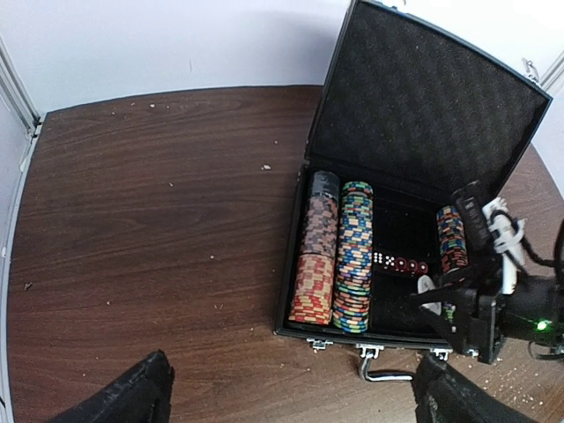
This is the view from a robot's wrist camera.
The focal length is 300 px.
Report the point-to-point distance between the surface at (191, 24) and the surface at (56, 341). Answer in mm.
Close to 440 mm.
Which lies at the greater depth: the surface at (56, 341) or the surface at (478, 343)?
The surface at (56, 341) sits farther back.
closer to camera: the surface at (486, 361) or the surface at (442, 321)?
The surface at (486, 361) is closest.
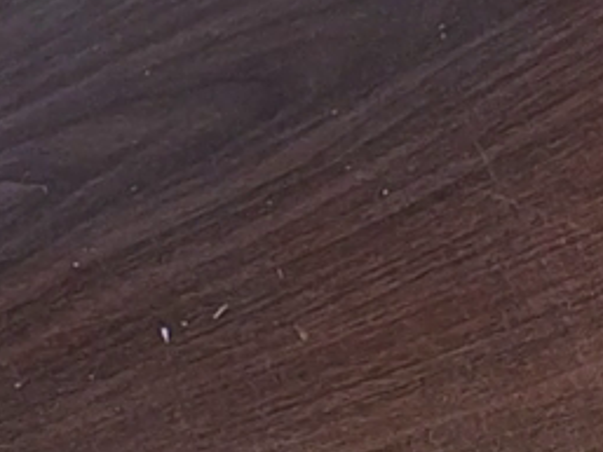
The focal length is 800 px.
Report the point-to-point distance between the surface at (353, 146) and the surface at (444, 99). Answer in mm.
Close to 36 mm.
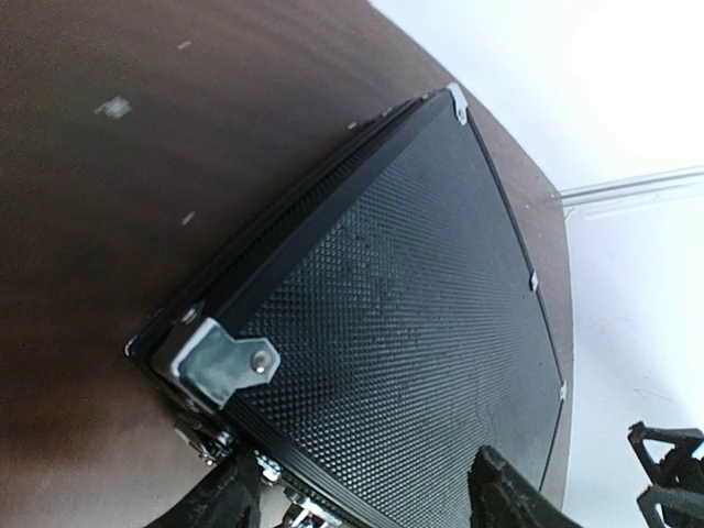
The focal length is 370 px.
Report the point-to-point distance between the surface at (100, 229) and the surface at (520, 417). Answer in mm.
Close to 253 mm.
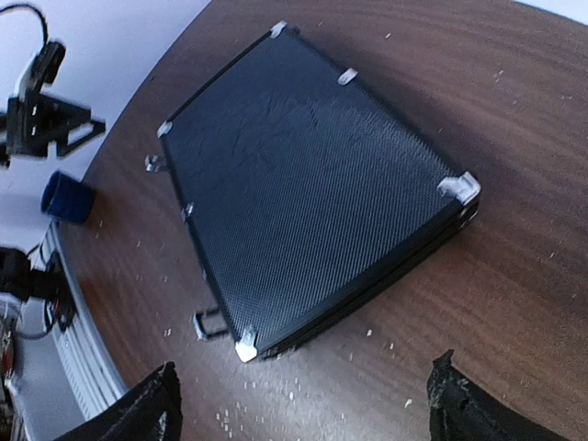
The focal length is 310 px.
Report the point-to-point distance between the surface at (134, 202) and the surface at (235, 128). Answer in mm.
Close to 253 mm.
